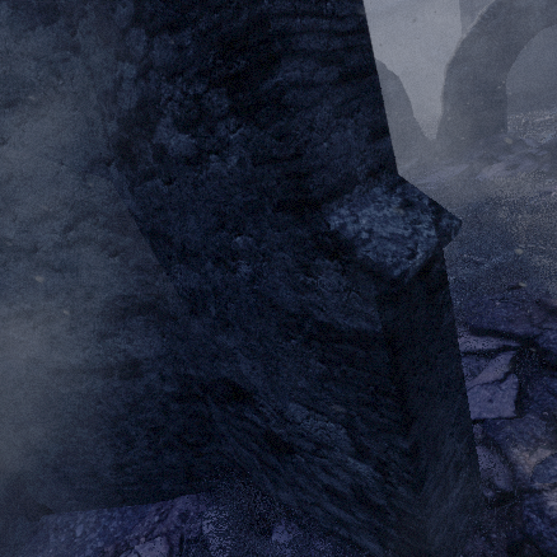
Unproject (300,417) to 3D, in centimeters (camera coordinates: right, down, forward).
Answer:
(11, 75, 228)

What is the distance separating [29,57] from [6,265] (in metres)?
1.38

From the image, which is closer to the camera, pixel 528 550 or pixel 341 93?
pixel 341 93

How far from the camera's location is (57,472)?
11.4 feet

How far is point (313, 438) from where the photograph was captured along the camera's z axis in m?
2.29

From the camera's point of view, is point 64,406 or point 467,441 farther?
point 64,406

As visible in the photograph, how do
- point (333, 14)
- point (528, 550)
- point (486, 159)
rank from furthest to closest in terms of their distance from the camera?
point (486, 159) > point (528, 550) > point (333, 14)

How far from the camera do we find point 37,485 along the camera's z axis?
11.7ft

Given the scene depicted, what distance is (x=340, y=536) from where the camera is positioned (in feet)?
8.49

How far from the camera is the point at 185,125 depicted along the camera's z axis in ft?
6.03

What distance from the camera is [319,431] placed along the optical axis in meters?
2.22

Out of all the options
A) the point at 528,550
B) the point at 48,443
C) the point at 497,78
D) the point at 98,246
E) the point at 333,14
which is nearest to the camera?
the point at 333,14

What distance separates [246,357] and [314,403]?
1.54 ft

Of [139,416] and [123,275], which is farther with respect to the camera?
[139,416]

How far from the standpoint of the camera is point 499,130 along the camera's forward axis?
1151 centimetres

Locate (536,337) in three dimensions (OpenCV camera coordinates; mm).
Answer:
(2151, 485, 3672)

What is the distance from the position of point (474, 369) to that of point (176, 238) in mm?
2970

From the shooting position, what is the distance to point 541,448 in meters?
2.74

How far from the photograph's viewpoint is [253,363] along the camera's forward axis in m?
2.33

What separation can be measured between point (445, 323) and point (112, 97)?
208 cm

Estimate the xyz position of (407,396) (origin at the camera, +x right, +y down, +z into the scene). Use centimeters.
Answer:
(54, 50, 182)

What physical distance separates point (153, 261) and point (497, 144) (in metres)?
10.3

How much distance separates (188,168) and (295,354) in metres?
1.06
